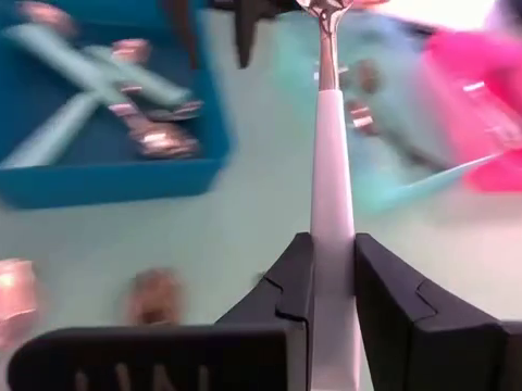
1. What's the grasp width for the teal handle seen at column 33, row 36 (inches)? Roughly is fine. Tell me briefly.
1 in, roughly.
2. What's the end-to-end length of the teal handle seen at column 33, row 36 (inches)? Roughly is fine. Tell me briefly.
Best guess, 5 in.
